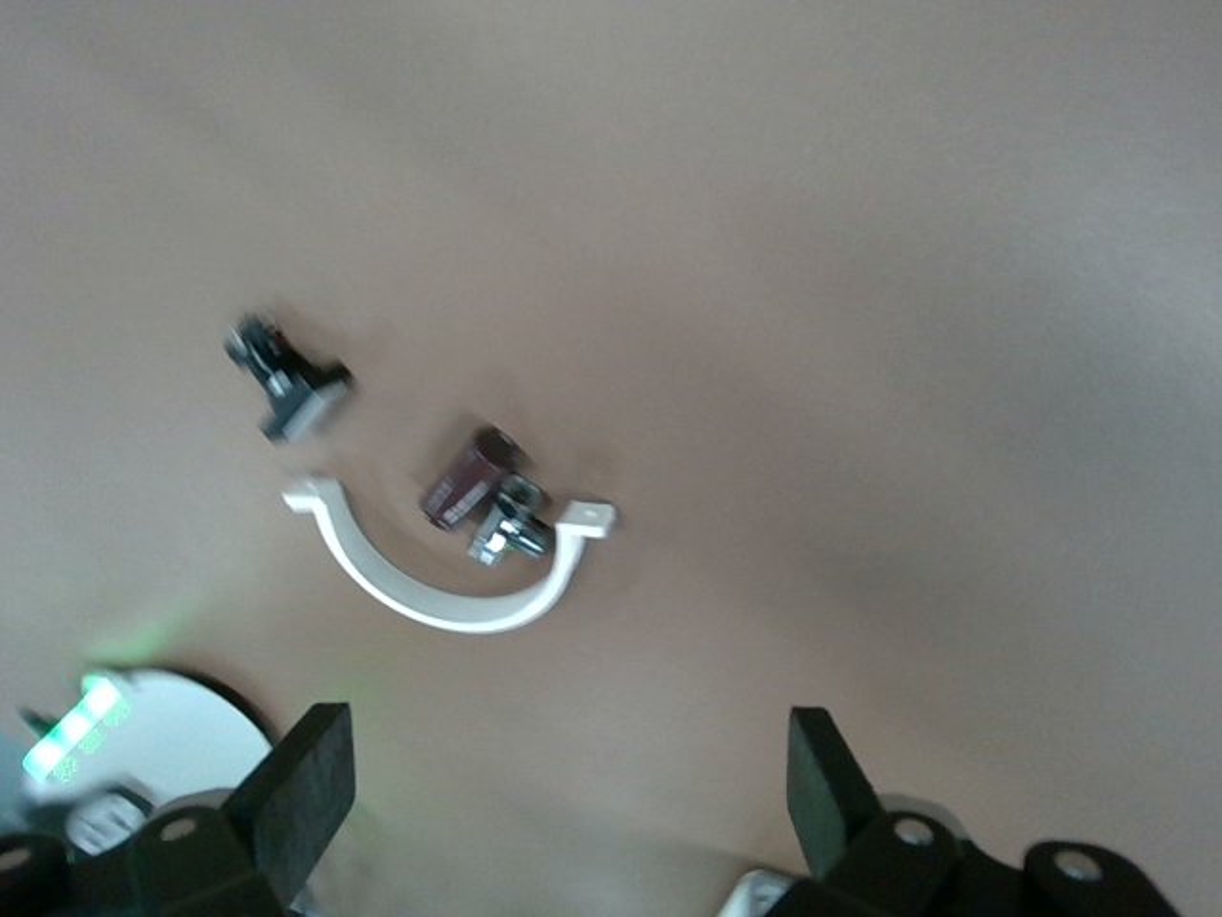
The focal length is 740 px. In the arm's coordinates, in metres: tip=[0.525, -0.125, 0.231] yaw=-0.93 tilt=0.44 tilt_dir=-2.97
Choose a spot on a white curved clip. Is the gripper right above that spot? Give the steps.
White curved clip: pixel (449, 614)
Going straight down, the gripper lands at: (694, 371)
Gap right in the image: about -0.149 m
Gap up in the image: about -0.167 m
Image right, in the arm's axes = (cos(yaw), sin(yaw)) = (cos(-0.93), sin(-0.93)) = (0.598, -0.802)
Image up, in the arm's axes = (-sin(yaw), cos(yaw)) = (0.802, 0.598)
Move = gap right * image right + gap up * image up = -0.149 * (0.598, -0.802) + (-0.167) * (0.802, 0.598) = (-0.223, 0.020) m
Target = tip + move = (0.525, -0.125) + (-0.223, 0.020) = (0.302, -0.105) m
Length of the move = sqrt((-0.223)^2 + 0.020^2) = 0.224 m
Lined up (within 0.02 m)? 0.224 >= 0.02, so no
